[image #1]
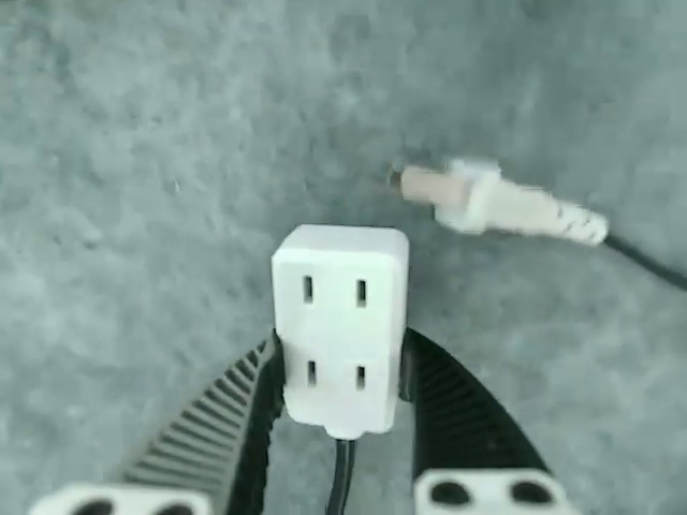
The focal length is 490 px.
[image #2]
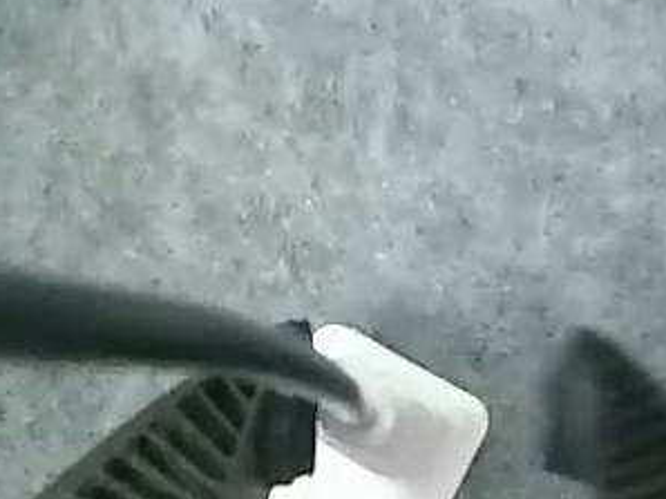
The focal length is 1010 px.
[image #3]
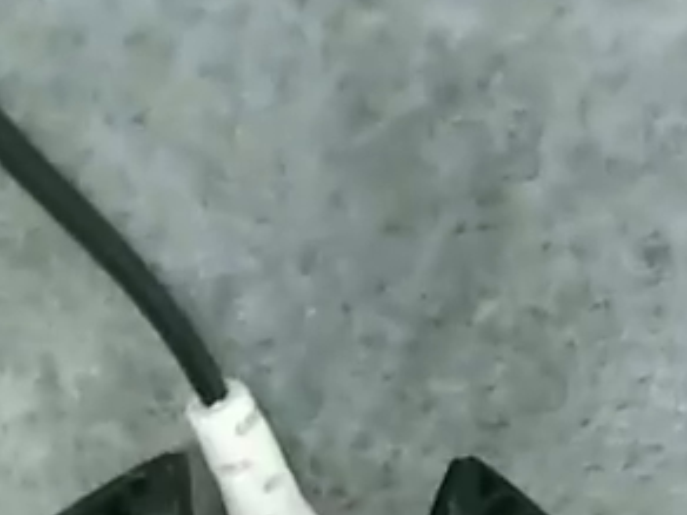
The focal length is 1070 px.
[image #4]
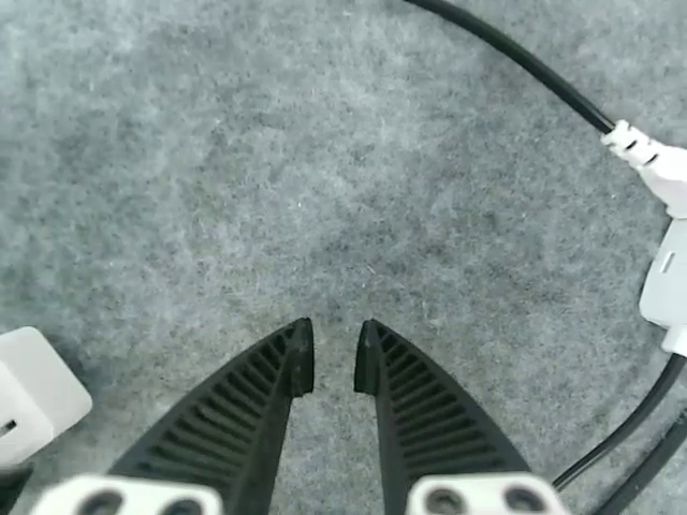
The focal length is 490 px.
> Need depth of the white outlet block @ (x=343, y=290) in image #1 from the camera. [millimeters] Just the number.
103
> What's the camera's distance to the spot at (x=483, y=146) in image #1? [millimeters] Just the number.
120
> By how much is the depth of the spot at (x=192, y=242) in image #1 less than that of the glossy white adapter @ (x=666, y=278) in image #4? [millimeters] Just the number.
27
